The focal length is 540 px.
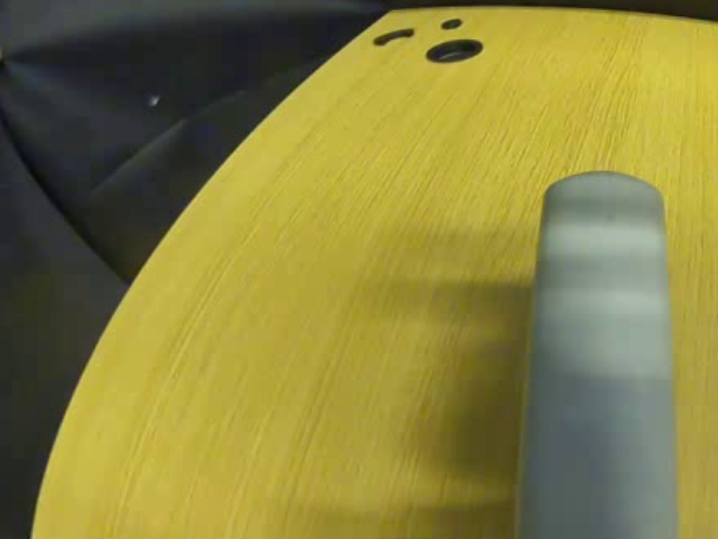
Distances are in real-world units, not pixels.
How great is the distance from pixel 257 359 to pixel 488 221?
16.1cm

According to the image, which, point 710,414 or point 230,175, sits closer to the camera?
point 710,414

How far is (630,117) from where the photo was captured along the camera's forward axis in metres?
0.332

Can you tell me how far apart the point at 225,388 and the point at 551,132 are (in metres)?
0.283

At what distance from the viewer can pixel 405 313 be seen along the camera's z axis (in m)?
0.278

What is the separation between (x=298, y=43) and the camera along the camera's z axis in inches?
22.79

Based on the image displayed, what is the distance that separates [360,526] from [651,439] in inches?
6.22

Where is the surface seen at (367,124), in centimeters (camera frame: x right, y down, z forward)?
(-0.1, -13.2, 41.8)

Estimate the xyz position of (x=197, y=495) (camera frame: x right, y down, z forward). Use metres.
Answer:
(-0.098, 0.126, 0.252)

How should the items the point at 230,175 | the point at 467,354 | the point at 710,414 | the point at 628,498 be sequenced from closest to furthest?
the point at 628,498
the point at 710,414
the point at 467,354
the point at 230,175

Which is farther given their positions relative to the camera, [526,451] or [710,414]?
[710,414]

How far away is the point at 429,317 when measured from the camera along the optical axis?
0.270m

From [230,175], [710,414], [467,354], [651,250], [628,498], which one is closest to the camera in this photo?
[628,498]

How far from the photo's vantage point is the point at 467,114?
38.7 centimetres

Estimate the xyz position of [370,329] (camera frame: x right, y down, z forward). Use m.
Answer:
(0.006, 0.035, 0.279)

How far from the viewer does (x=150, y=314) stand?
1.176 feet

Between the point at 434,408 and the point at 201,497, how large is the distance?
5.52 inches

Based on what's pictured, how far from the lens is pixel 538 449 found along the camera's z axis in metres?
0.106

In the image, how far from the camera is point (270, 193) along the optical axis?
397 mm

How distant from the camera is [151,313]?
0.359m

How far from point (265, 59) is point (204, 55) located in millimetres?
77

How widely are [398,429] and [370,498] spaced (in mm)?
39

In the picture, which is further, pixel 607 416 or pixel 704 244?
pixel 704 244
